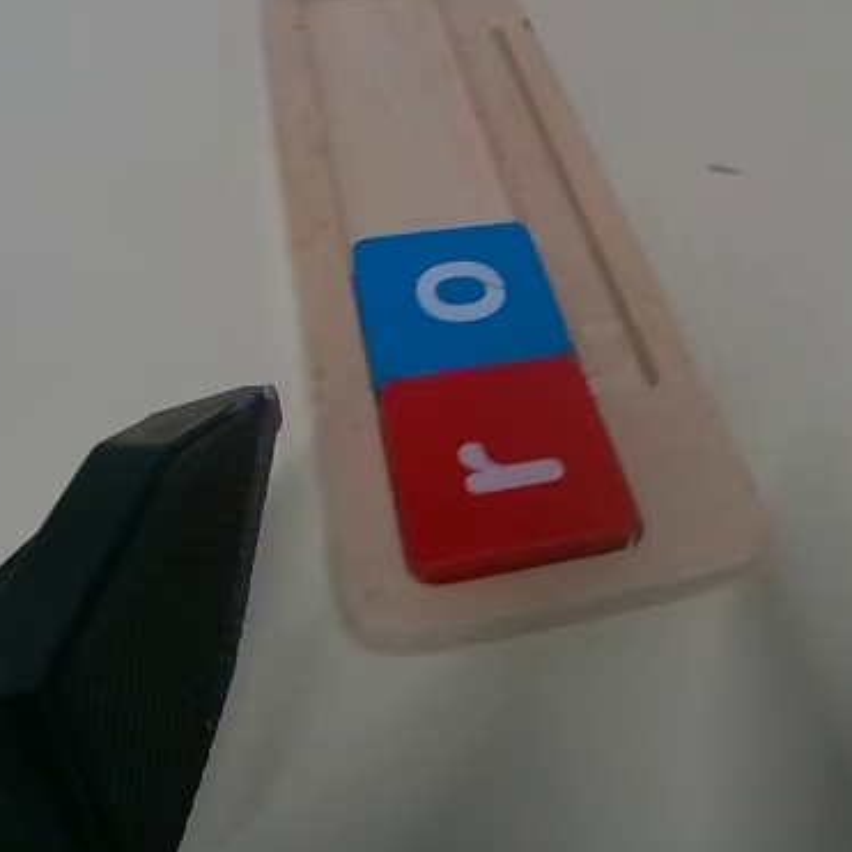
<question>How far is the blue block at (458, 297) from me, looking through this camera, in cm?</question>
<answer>13.9</answer>
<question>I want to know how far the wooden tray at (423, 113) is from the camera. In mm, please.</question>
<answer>185</answer>
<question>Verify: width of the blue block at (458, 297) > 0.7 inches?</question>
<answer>yes</answer>
